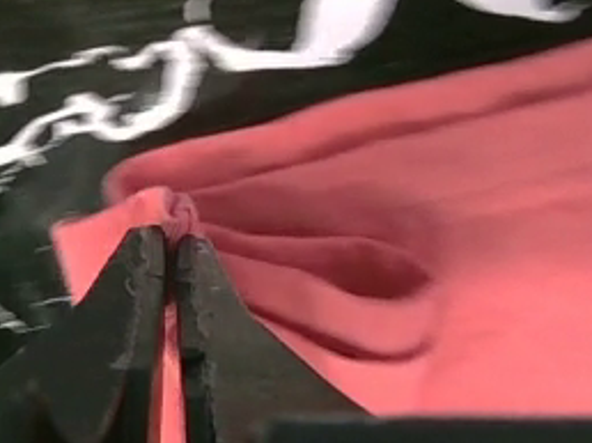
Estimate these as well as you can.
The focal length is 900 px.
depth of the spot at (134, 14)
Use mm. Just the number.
165

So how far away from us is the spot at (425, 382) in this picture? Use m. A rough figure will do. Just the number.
0.19

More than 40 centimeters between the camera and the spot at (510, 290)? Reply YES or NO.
NO

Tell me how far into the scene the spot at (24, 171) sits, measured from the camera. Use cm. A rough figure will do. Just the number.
18

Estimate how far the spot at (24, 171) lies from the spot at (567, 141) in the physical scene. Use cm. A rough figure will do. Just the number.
11

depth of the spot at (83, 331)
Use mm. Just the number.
101

